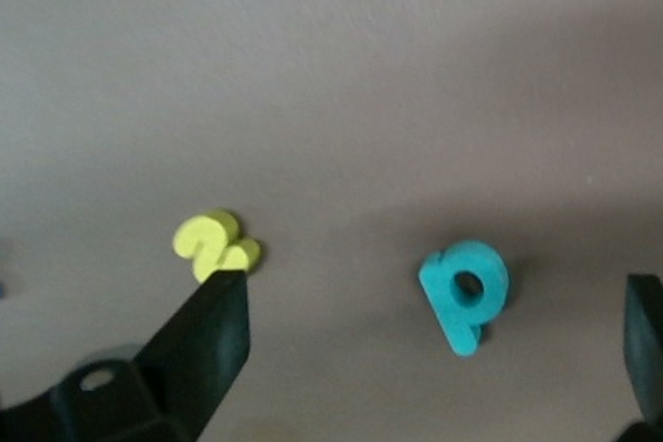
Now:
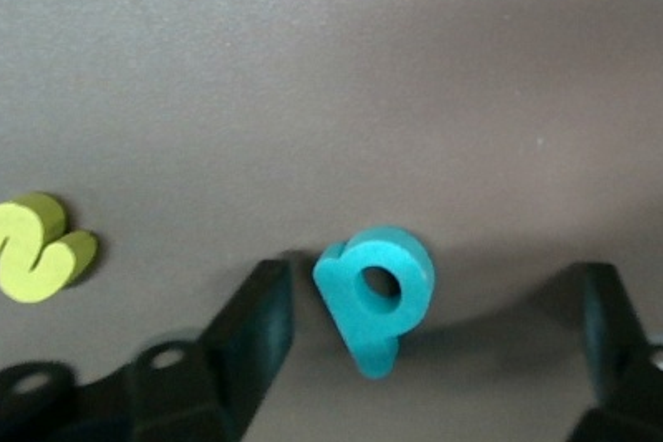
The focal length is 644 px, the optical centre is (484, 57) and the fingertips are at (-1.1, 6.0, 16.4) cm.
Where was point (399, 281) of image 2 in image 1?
[483, 283]
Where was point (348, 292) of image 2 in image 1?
[444, 290]
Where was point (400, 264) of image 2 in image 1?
[483, 269]
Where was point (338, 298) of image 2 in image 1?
[437, 295]
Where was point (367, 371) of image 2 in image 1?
[458, 351]
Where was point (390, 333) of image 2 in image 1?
[474, 322]
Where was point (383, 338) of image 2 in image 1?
[470, 326]
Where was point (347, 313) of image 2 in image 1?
[443, 306]
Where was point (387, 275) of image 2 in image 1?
[474, 278]
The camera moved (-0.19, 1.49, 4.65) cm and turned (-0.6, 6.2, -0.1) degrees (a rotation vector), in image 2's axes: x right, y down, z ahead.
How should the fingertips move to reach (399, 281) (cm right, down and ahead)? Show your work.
Match in image 1: (483, 283)
Lens distortion: small
Without the rotation = (483, 283) rotated by (0.6, -6.2, 0.1) degrees = (413, 277)
Shift in x = 413 - 399 = 14 px
Pixels from centre = 413 - 484 = -71 px
Depth = (focal length × move right - pixels from centre × move ahead) / shift = (644 × (-0.19) - (-71) × 4.65) / 14 = (-122.36 - (-330.15)) / 14 = 207.79 / 14 = 14.8 cm
Right of the camera = (x - centre x) × depth / focal length = (399 - 484) × 14.8 / 644 = -2.0 cm
Down from the camera = (y - centre y) × depth / focal length = (281 - 57) × 14.8 / 644 = 5.1 cm
From the fingertips = (right, down, depth) - fingertips = (-2.0, 5.1, 14.8) - (-1.1, 6.0, 16.4) = (-0.9, -0.9, -1.6) cm
Between the fingers? yes
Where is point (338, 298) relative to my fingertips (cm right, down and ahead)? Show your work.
Match in image 1: (437, 295)
Lens distortion: small
Without the rotation = (437, 295) rotated by (0.6, -6.2, 0.1) degrees = (366, 290)
Shift in x = 366 - 338 = 28 px
Pixels from centre = 366 - 484 = -118 px
Depth = (focal length × move right - pixels from centre × move ahead) / shift = (644 × (-0.19) - (-118) × 4.65) / 28 = (-122.36 - (-548.7)) / 28 = 426.34 / 28 = 15.2 cm
Right of the camera = (x - centre x) × depth / focal length = (338 - 484) × 15.2 / 644 = -3.4 cm
Down from the camera = (y - centre y) × depth / focal length = (298 - 57) × 15.2 / 644 = 5.7 cm
From the fingertips = (right, down, depth) - fingertips = (-3.4, 5.7, 15.2) - (-1.1, 6.0, 16.4) = (-2.3, -0.3, -1.2) cm
Between the fingers? maybe
